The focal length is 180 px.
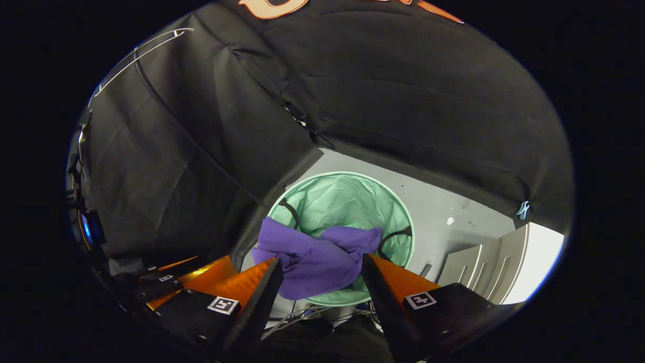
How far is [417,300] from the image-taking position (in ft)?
0.194

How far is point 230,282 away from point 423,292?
0.125 metres

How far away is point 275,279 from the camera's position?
0.380ft

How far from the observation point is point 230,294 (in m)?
0.072

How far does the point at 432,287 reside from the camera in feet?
0.243

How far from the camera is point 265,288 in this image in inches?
3.50

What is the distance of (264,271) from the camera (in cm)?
11.0

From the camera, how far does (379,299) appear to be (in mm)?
85

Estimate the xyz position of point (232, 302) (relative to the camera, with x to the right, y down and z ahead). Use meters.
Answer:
(-0.046, 0.070, 0.059)

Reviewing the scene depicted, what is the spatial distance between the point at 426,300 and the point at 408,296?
11 millimetres

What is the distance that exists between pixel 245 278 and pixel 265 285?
0.018 m

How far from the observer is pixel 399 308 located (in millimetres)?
61

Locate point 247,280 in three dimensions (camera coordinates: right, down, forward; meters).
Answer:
(-0.052, 0.077, 0.094)

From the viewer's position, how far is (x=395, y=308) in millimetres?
63

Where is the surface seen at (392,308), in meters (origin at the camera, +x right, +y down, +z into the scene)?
(0.040, 0.079, 0.065)
